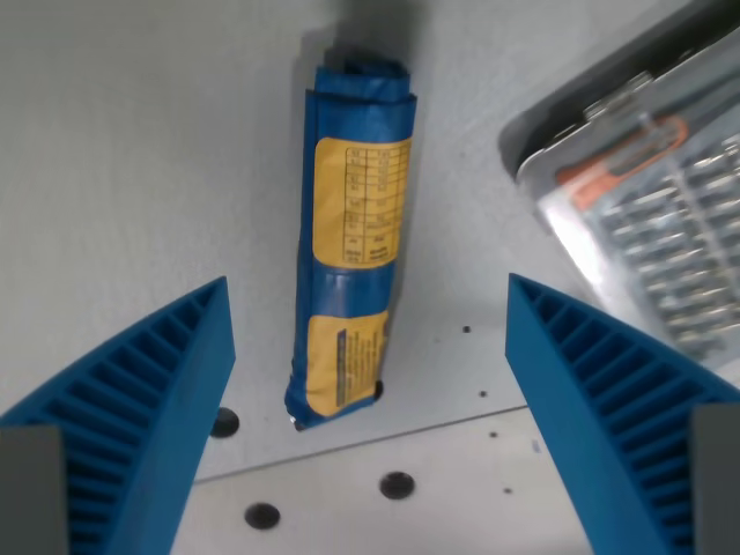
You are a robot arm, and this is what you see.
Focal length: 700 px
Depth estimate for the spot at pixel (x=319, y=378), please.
I'd say 28.6 cm.
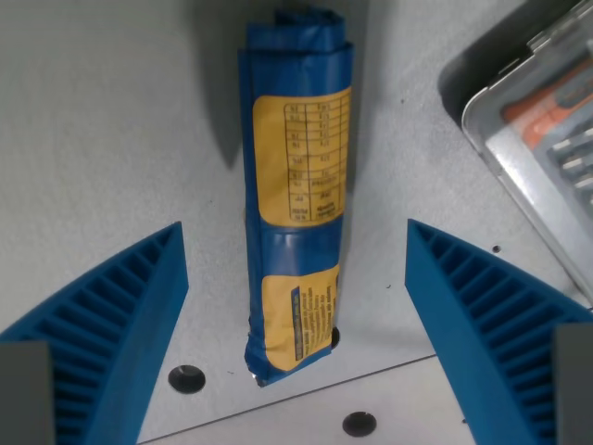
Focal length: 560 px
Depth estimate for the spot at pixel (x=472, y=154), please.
I'd say 22.9 cm.
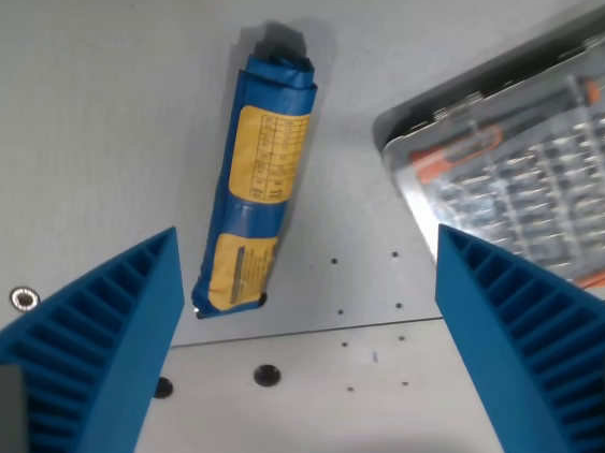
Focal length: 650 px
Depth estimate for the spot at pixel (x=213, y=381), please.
I'd say 42.6 cm.
